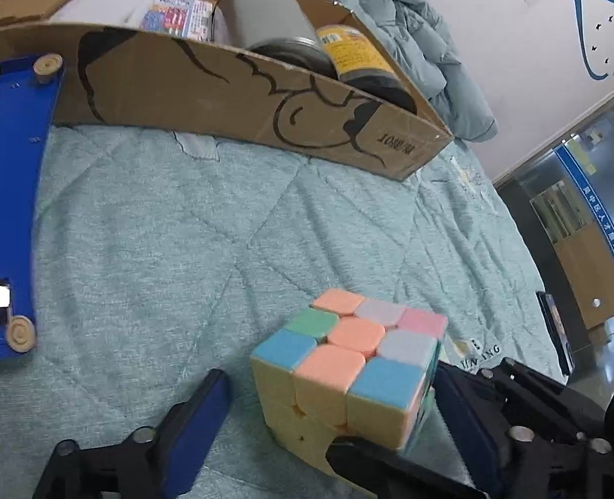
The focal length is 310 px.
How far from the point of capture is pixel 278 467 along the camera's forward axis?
0.106 meters

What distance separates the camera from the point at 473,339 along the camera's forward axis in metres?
0.230

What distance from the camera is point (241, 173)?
0.635ft

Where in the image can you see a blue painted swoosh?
(578, 34)

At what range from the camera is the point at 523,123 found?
147.1 cm

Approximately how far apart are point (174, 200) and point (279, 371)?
0.111 m

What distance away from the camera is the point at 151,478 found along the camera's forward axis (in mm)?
50

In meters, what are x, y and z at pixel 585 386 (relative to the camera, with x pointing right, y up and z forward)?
(2.037, -0.937, 1.389)

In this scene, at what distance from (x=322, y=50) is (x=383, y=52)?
0.809 feet

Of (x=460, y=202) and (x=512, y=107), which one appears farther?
(x=512, y=107)

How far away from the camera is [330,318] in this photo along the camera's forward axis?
0.122m

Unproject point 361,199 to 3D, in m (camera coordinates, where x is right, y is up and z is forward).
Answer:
(0.045, 0.042, 0.253)

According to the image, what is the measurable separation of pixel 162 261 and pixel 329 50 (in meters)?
0.214

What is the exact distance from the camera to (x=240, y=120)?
0.194 metres

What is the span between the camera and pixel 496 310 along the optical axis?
28.6cm

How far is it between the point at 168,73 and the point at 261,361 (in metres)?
0.158

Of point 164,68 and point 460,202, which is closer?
point 164,68

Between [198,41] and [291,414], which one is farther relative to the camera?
[198,41]
